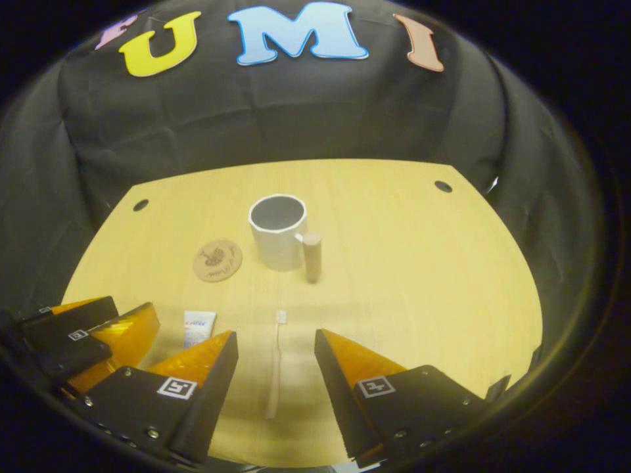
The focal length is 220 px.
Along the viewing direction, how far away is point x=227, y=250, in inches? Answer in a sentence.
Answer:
It's roughly 14.0 inches from the lens.
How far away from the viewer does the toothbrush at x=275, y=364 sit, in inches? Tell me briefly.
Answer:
Roughly 8.9 inches from the viewpoint.
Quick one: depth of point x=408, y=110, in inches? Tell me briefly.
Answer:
Close to 19.2 inches.
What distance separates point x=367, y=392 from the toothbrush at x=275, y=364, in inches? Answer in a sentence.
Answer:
I get 8.4 inches.
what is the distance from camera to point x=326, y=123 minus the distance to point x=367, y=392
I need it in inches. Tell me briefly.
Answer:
Estimated 18.1 inches.
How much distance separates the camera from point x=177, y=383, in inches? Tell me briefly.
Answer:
Maybe 2.1 inches.
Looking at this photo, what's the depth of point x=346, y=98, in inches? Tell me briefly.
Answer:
About 18.2 inches from the camera.
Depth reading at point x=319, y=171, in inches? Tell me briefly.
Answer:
About 21.9 inches from the camera.
